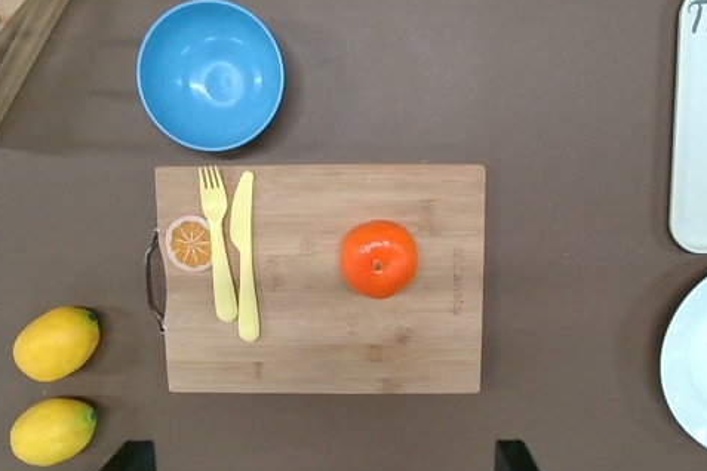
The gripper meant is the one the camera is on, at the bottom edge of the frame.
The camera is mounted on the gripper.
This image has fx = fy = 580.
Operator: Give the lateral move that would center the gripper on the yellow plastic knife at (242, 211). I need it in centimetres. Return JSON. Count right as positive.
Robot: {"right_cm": -11.1}
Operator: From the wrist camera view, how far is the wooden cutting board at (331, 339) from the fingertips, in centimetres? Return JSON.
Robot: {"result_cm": 43.3}
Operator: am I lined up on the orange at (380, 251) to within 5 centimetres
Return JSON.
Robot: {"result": true}
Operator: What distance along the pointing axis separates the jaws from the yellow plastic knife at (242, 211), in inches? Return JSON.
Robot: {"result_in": 16.4}
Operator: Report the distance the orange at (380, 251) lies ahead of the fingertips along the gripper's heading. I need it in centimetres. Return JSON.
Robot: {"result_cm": 36.0}
